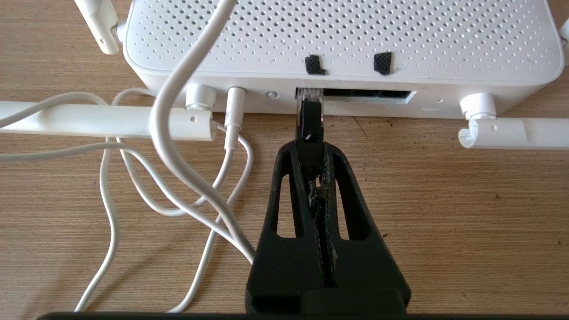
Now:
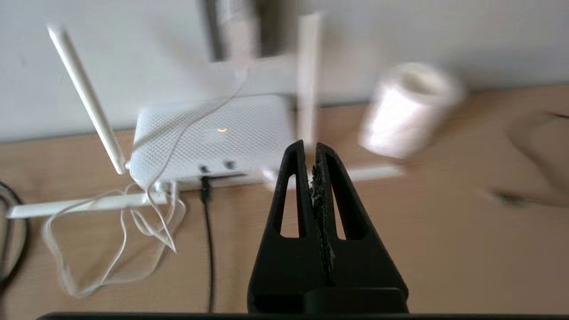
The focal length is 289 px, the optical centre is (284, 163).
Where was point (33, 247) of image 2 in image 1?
out of view
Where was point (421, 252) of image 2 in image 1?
out of view
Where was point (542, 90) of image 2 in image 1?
out of view
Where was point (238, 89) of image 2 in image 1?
out of view
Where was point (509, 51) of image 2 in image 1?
out of view
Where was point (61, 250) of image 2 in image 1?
out of view
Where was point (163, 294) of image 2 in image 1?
out of view
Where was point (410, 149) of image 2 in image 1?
out of view
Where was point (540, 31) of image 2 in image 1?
out of view
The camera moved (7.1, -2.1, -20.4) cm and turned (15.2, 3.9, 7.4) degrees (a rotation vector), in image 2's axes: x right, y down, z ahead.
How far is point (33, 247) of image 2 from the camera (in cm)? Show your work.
Match in image 1: out of view, so can't triangulate
Depth by eye ≈ 32.4 cm
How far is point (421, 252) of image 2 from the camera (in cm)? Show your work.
Match in image 1: out of view, so can't triangulate
Depth by eye ≈ 32.0 cm
